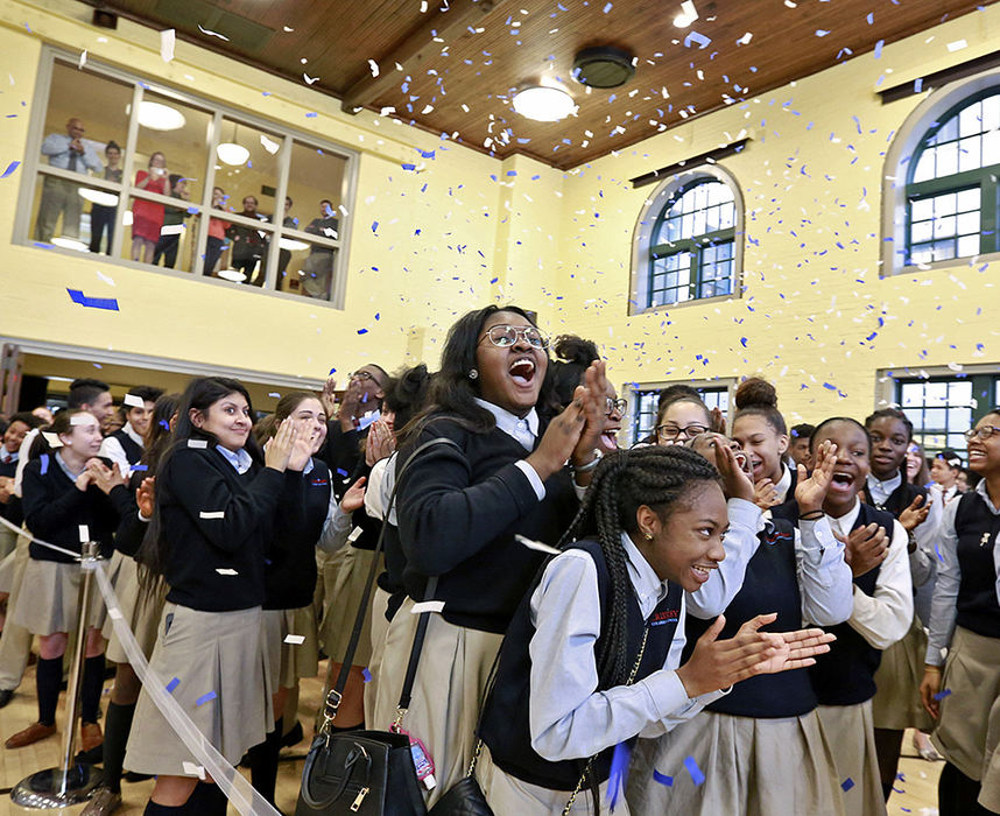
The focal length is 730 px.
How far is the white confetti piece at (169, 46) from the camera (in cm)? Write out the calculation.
Edge pixels: (168, 29), (167, 63)
True size ≈ 30.0 cm
Apparent size = √((168 − 167)² + (63 − 29)²) = 34 px
Depth = focal length × true size ÷ apparent size = 730 × 30.0 ÷ 34 = 644.1 cm
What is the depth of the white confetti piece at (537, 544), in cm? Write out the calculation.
Edge pixels: (514, 537), (560, 553)
True size ≈ 9.1 cm
Apparent size = √((560 − 514)² + (553 − 537)²) = 49 px
Depth = focal length × true size ÷ apparent size = 730 × 9.1 ÷ 49 = 135.6 cm
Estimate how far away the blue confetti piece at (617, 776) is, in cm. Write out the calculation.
Edge pixels: (623, 743), (612, 810)
True size ≈ 12.1 cm
Apparent size = √((623 − 612)² + (810 − 743)²) = 68 px
Depth = focal length × true size ÷ apparent size = 730 × 12.1 ÷ 68 = 129.9 cm
